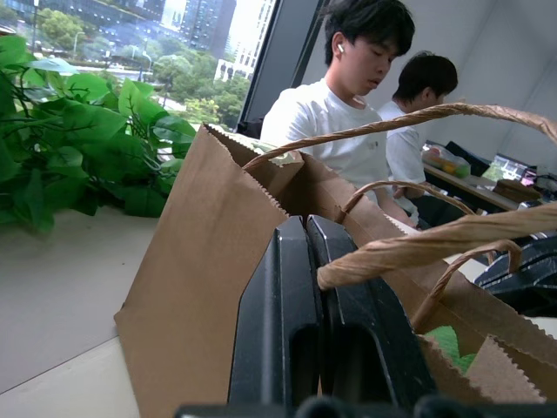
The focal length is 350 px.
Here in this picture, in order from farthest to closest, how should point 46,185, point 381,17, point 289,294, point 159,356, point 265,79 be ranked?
1. point 265,79
2. point 381,17
3. point 46,185
4. point 159,356
5. point 289,294

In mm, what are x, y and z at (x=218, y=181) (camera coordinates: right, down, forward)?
(-33, -16, 175)

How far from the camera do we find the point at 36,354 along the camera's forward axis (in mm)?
204

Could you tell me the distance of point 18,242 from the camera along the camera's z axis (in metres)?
0.279

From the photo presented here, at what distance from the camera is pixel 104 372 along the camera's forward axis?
209 mm

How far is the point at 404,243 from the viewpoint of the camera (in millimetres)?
61

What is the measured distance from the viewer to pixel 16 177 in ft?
0.956

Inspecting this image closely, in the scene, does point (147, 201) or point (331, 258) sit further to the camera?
point (147, 201)

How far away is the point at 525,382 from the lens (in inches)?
3.98

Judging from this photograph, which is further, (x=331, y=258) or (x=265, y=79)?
(x=265, y=79)

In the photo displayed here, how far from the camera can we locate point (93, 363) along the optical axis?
0.211 m

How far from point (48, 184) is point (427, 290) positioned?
320 millimetres

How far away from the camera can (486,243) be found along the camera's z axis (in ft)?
0.199

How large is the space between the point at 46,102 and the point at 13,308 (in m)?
0.206

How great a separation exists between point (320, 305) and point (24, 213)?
313mm

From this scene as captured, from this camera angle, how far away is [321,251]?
7.5 cm

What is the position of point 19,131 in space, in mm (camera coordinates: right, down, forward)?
(-236, -73, 301)

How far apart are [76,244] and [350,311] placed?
316 millimetres

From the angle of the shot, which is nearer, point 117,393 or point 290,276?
point 290,276

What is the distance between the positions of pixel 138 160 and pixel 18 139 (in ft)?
0.349

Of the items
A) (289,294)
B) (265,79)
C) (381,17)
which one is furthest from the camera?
(265,79)

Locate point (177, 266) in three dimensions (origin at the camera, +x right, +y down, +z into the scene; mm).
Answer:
(-59, 30, 194)

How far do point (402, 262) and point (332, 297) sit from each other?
14 mm
